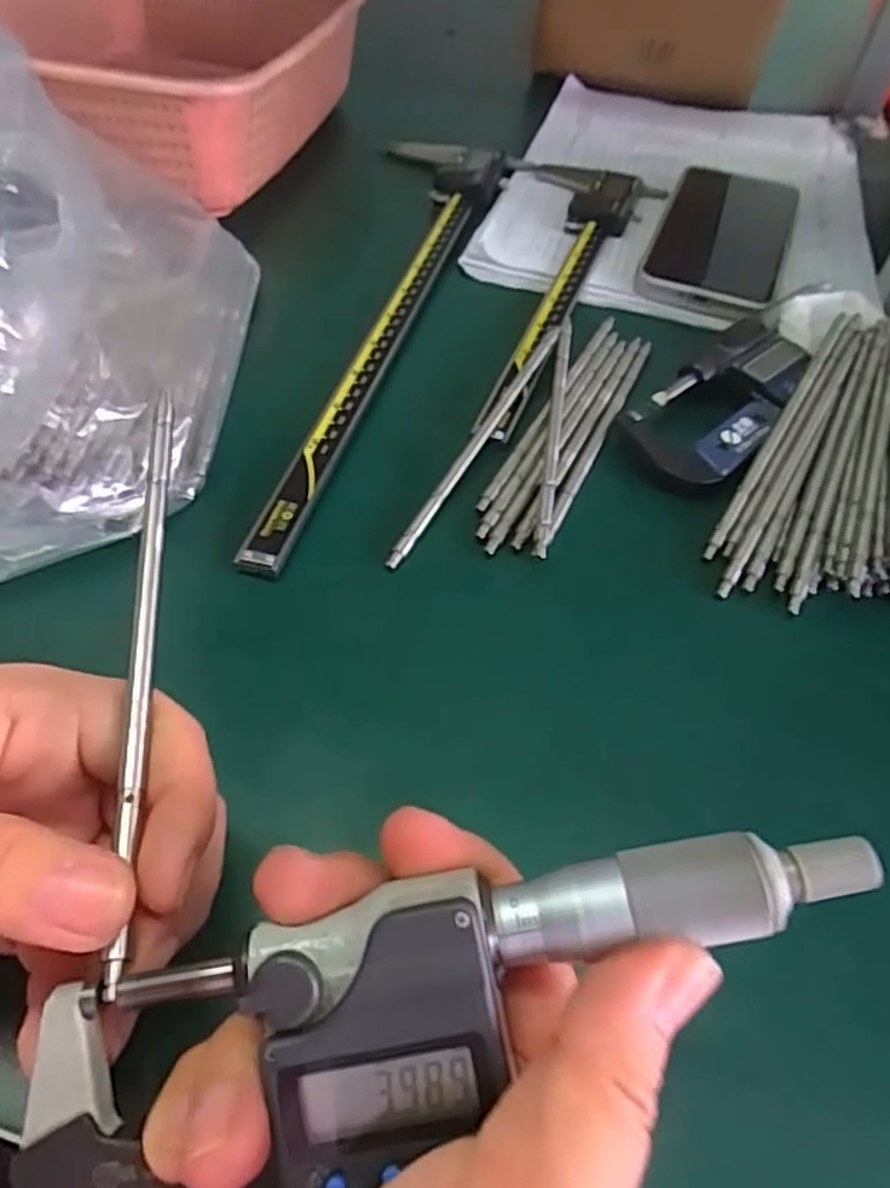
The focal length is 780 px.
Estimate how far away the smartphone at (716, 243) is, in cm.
44.6
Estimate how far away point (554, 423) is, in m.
0.33
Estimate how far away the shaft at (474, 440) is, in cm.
32.8
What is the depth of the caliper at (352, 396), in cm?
39.6
